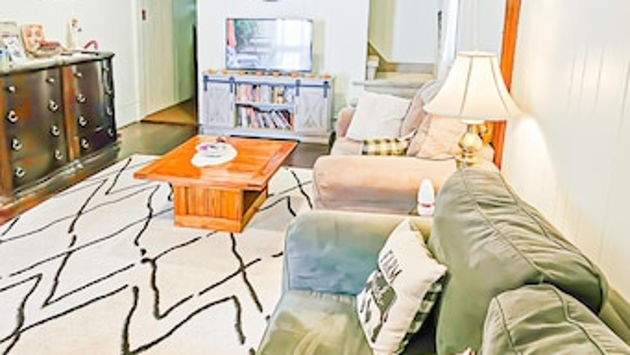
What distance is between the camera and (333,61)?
5423 millimetres

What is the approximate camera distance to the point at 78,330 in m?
2.14

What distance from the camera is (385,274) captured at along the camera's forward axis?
150 centimetres

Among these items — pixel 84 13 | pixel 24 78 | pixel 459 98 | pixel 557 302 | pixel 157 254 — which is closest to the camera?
pixel 557 302

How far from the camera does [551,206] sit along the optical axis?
1845 mm

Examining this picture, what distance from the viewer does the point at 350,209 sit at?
240cm

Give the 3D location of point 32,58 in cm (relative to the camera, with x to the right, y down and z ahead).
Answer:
(-225, -96, 385)

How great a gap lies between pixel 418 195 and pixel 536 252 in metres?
1.10

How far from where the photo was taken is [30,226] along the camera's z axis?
304 centimetres

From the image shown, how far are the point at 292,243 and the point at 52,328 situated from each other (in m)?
1.16

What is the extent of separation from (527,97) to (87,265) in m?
2.29

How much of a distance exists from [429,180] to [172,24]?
5.19m

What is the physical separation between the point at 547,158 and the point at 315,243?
0.92 m

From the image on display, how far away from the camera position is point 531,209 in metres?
1.42

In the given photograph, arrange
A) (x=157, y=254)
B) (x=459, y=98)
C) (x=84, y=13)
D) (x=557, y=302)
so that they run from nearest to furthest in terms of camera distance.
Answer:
(x=557, y=302) < (x=459, y=98) < (x=157, y=254) < (x=84, y=13)

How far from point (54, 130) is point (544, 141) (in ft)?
11.3

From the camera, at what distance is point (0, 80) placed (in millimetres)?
3165

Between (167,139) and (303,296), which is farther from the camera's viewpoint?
(167,139)

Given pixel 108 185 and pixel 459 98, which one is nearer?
pixel 459 98

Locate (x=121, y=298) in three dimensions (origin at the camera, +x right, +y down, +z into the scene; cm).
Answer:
(-89, 54, 236)

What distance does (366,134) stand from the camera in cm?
354

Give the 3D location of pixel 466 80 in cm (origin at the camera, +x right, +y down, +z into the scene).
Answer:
(62, -41, 204)
